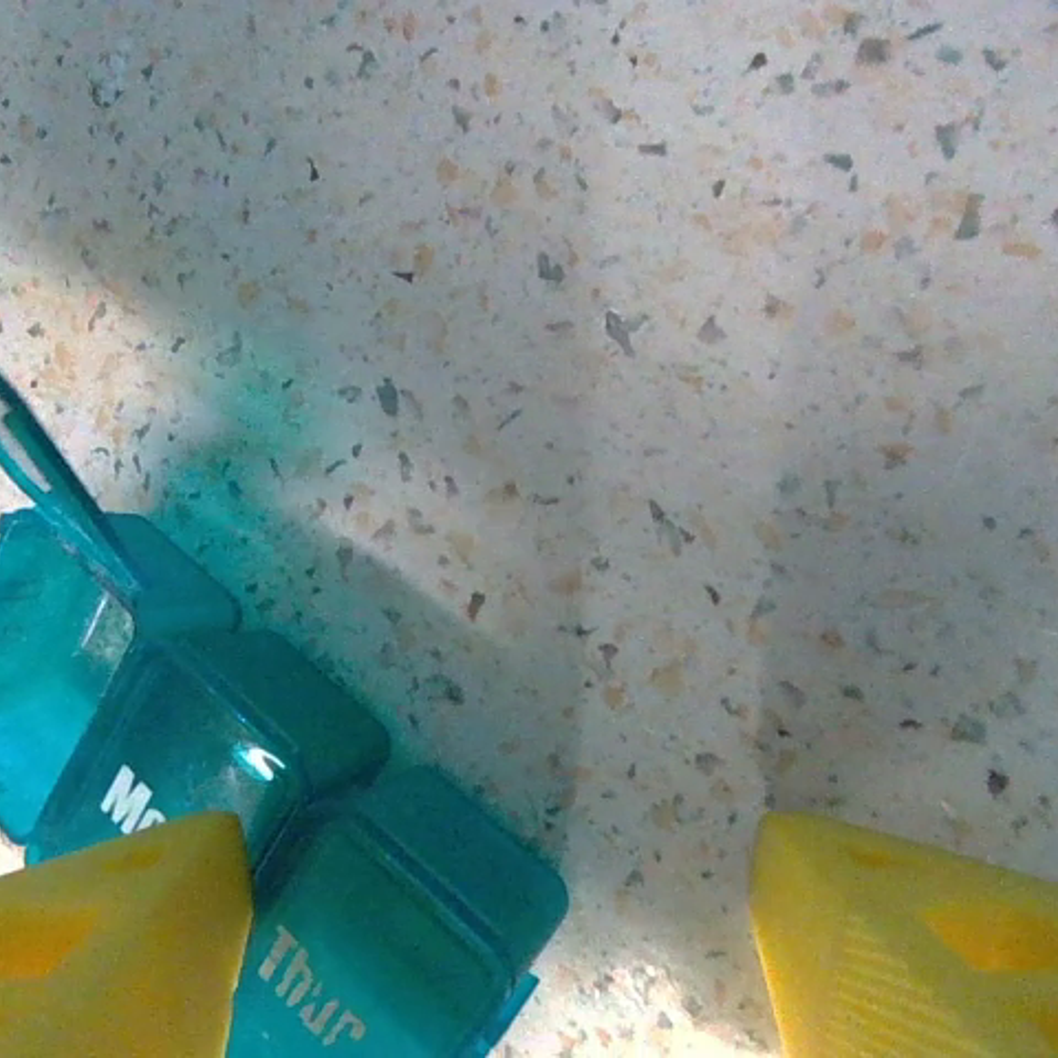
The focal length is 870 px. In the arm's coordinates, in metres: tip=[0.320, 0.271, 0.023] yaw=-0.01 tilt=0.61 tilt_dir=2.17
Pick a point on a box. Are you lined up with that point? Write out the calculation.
Box: at (155, 772)
Going straight down, the gripper lands at: (523, 839)
Offset right in the picture ≈ -0.041 m
Offset up in the picture ≈ 0.008 m
Picture right, in the arm's axes = (cos(yaw), sin(yaw)) = (cos(-0.01), sin(-0.01)) = (1.000, -0.010)
Picture up, in the arm's axes = (-sin(yaw), cos(yaw)) = (0.010, 1.000)
Move = offset right × picture right + offset up × picture up = -0.041 × (1.000, -0.010) + 0.008 × (0.010, 1.000) = (-0.041, 0.008) m
New position = tip + move = (0.320, 0.271) + (-0.041, 0.008) = (0.279, 0.279) m
Length of the move = √((-0.041)² + 0.008²) = 0.042 m
Lined up (within 0.02 m)? 0.042 ≥ 0.02, so no
